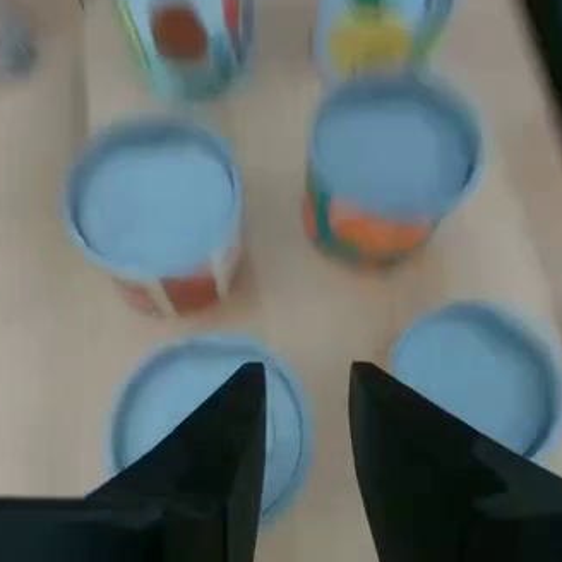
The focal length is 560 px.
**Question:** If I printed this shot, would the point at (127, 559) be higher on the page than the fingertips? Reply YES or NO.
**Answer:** NO

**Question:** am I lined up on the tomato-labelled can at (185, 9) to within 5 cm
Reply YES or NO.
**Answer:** NO

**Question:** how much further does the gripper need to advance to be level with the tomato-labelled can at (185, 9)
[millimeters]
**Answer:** ~145 mm

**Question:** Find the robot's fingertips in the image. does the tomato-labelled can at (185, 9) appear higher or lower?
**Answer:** higher

